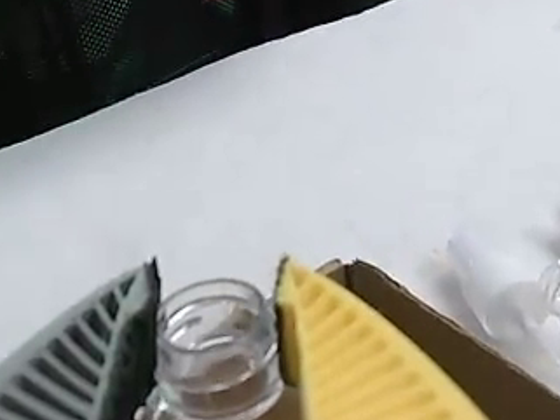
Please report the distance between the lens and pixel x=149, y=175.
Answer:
~442 mm
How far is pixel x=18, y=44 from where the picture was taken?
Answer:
~572 mm
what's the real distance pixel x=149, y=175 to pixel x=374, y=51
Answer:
~169 mm
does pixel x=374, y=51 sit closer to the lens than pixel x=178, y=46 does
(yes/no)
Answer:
yes
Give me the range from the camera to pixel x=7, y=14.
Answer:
~554 mm
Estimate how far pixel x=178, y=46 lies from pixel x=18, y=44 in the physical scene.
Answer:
~135 mm
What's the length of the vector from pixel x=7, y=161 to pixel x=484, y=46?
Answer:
~304 mm
